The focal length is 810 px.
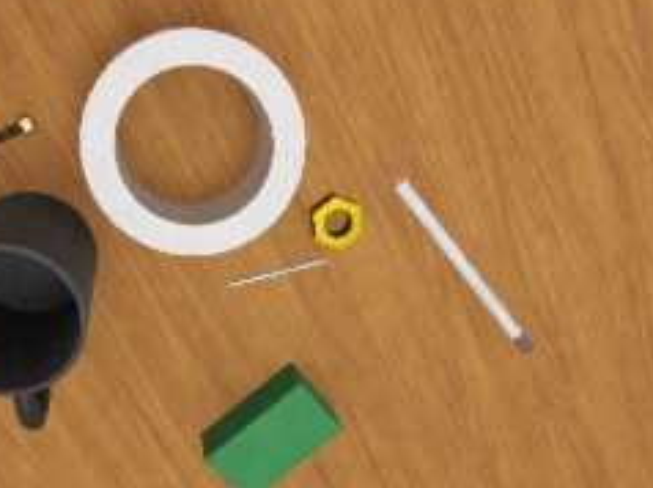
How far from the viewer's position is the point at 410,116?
455mm

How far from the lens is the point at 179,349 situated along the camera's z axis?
0.461m

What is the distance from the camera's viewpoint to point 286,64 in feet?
1.418

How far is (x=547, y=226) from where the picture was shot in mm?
492

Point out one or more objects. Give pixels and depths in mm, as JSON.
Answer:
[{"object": "block", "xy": [270, 431], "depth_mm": 452}, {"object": "nut", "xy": [344, 231], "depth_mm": 456}, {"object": "mug", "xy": [12, 300], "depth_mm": 427}, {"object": "bolt", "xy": [12, 130], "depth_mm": 402}]

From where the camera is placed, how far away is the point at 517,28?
0.455 metres
